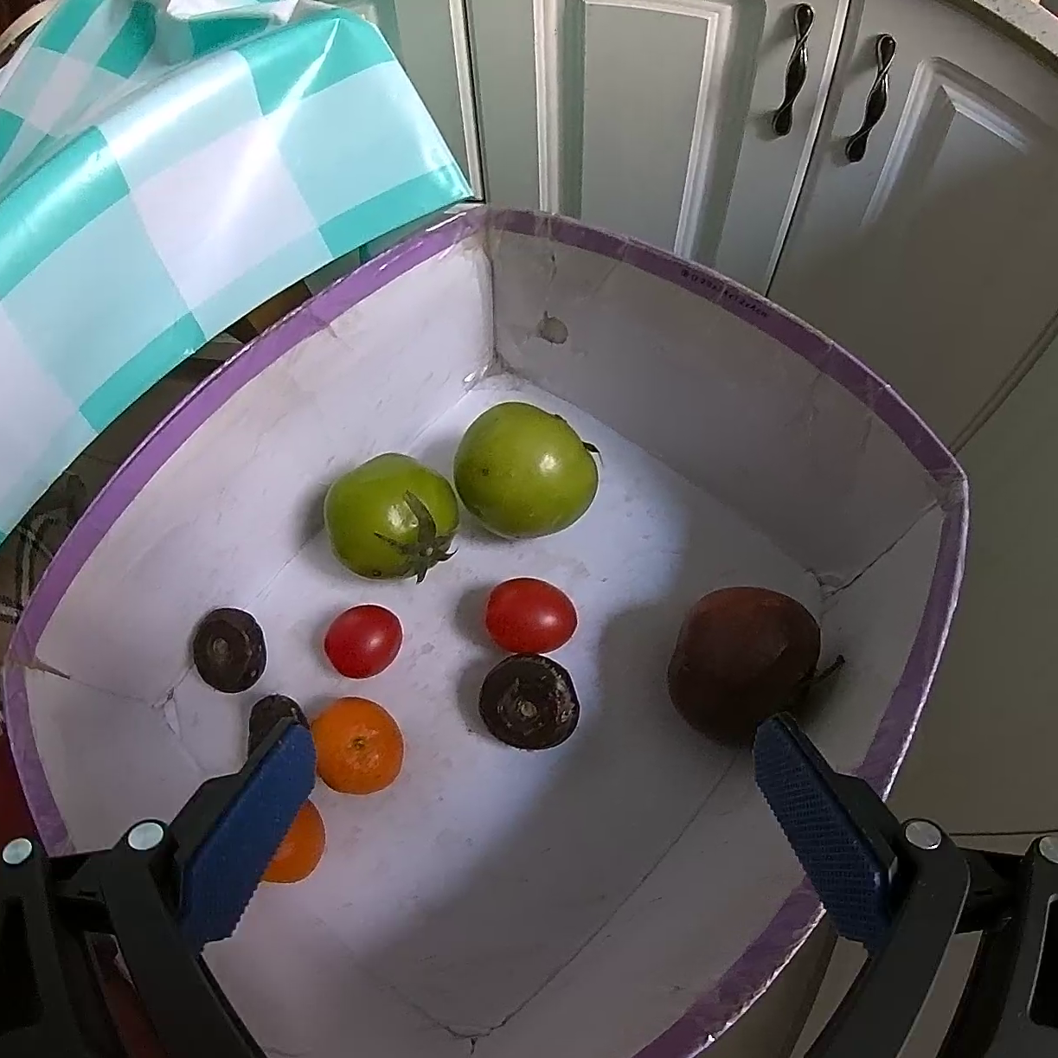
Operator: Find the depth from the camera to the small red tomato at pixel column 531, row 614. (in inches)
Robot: 8.3 inches.
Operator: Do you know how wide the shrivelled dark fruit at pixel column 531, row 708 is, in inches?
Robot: 1.5 inches.
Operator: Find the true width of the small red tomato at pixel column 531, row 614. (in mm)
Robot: 37 millimeters.
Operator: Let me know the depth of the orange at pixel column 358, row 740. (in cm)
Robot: 18.8 centimeters.
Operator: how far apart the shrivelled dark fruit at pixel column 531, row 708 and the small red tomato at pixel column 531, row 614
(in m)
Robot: 0.037 meters.
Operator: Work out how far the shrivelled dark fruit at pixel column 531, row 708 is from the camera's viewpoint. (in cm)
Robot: 20.0 centimeters.
